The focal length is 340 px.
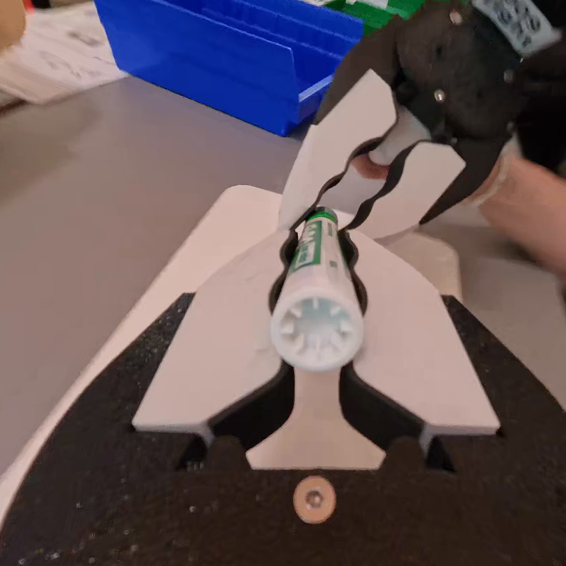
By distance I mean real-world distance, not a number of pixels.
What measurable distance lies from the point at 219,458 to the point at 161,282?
0.220 m

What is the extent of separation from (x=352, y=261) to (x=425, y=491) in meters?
0.068

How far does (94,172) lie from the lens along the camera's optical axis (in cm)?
33.8

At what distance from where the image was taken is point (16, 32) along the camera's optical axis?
294mm

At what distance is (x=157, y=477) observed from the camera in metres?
0.059

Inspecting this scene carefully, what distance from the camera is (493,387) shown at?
2.62 inches

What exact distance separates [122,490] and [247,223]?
0.270m

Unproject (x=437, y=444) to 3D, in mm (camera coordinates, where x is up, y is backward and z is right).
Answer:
(-29, -61, 28)

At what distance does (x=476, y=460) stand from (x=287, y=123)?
0.414 m

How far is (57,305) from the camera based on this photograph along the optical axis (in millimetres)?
246

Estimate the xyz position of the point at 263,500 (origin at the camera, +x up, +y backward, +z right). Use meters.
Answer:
(-0.031, -0.051, -0.002)

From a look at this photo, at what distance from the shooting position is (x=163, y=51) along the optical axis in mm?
419

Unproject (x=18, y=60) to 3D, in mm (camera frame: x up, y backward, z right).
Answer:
(290, -466, -337)

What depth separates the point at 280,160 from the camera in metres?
0.389

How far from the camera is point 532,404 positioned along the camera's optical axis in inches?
2.47

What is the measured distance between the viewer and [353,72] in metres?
0.158
